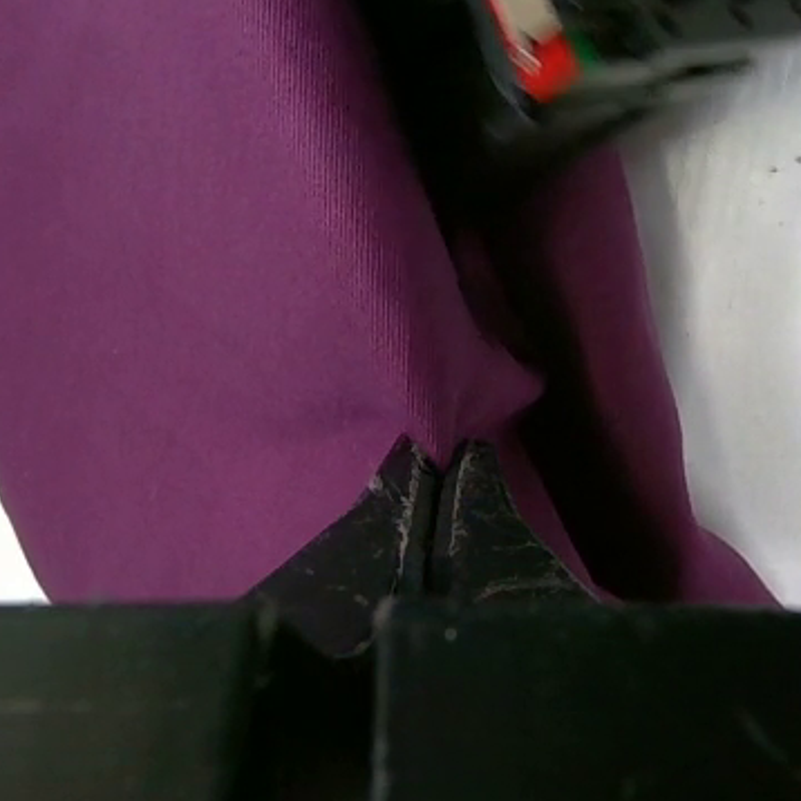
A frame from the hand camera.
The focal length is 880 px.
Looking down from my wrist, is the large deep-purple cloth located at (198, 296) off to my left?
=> yes
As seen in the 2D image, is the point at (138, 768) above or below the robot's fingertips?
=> below
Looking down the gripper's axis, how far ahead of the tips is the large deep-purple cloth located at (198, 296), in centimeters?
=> ~3.8 centimeters
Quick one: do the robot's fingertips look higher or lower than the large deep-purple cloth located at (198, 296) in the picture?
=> lower
